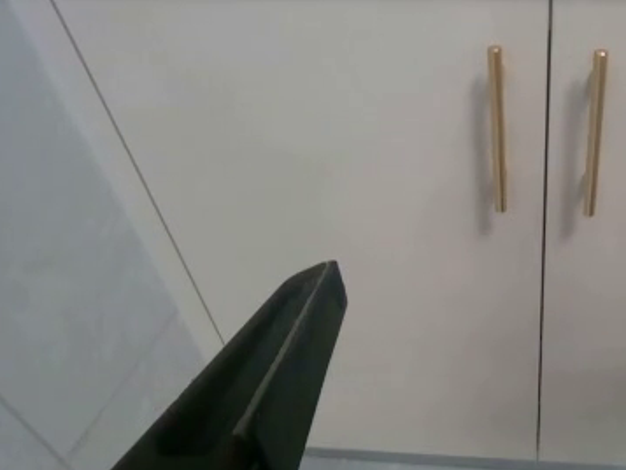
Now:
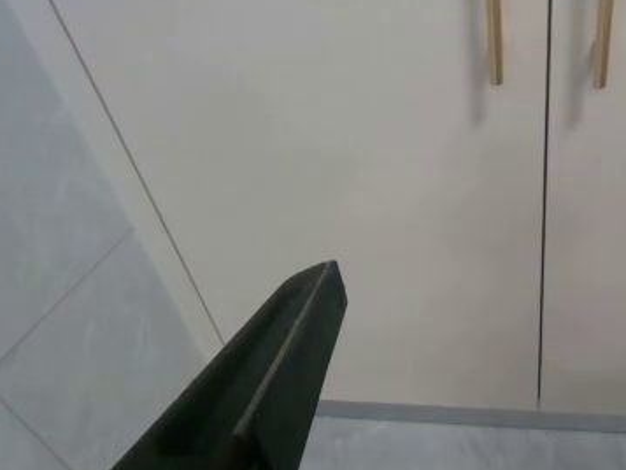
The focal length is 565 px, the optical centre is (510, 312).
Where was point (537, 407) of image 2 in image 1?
[536, 457]
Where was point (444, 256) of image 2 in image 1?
[453, 336]
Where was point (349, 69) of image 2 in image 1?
[373, 191]
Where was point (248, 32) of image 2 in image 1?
[285, 161]
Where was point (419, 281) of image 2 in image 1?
[431, 355]
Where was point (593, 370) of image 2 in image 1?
[587, 428]
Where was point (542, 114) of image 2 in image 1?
[540, 228]
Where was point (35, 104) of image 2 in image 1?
[100, 218]
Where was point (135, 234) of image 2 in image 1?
[178, 313]
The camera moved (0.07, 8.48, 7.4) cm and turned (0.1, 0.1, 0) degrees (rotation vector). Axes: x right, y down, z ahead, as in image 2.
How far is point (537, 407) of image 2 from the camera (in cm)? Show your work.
Same point in image 1: (536, 457)
Lens distortion: small
Corrected for the turn = (536, 457) rotated by (-0.1, -0.1, 0) degrees = (535, 458)
Shift in y = 458 - 407 = 51 px
Pixels from centre = 458 - 312 = 146 px
Depth = (focal length × move down - pixels from centre × move ahead) / shift = (565 × 8.48 - 146 × 7.4) / 51 = (4791.2 - 1080.4) / 51 = 3710.8 / 51 = 72.8 cm
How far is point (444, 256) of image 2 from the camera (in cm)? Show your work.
Same point in image 1: (453, 336)
Lens distortion: small
Corrected for the turn = (453, 336) rotated by (-0.1, -0.1, 0) degrees = (452, 337)
Shift in y = 337 - 256 = 81 px
Pixels from centre = 337 - 312 = 25 px
Depth = (focal length × move down - pixels from centre × move ahead) / shift = (565 × 8.48 - 25 × 7.4) / 81 = (4791.2 - 185) / 81 = 4606.2 / 81 = 56.9 cm
